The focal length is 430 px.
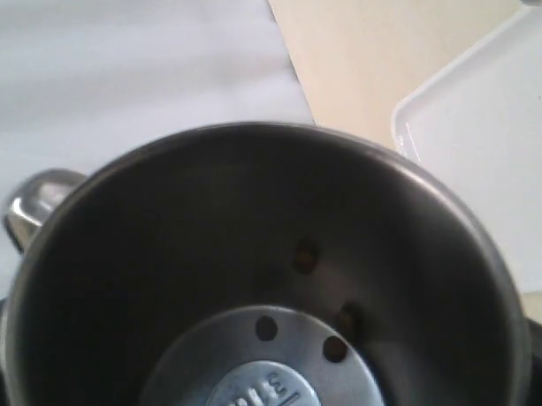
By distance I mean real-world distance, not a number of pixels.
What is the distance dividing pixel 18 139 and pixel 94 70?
12.2 cm

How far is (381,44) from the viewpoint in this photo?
1.481ft

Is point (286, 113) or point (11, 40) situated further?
point (286, 113)

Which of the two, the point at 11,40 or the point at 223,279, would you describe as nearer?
the point at 223,279

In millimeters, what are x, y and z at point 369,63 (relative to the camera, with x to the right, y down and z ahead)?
(108, -154, 476)

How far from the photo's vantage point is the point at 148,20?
574 mm

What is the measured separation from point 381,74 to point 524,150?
17.7cm

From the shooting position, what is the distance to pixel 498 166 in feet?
1.175

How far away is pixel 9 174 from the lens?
466 millimetres

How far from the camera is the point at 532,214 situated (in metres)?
0.341

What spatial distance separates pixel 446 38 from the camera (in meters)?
0.376

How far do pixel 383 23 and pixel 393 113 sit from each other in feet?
0.305

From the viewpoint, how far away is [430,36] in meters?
0.391

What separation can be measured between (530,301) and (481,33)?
0.719ft

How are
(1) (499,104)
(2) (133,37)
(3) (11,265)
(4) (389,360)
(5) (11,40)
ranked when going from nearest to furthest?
(4) (389,360), (1) (499,104), (3) (11,265), (5) (11,40), (2) (133,37)

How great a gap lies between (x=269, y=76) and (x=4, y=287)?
41.2 cm

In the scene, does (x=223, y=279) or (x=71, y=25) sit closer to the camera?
(x=223, y=279)

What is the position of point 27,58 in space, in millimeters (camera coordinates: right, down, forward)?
(-283, -169, 504)

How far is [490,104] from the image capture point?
1.152 ft

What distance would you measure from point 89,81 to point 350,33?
0.315 m

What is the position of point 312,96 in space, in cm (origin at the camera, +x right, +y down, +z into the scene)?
(5.8, -14.9, 60.2)

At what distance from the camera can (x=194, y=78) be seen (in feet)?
1.879

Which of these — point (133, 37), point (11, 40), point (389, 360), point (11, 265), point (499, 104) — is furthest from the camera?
point (133, 37)
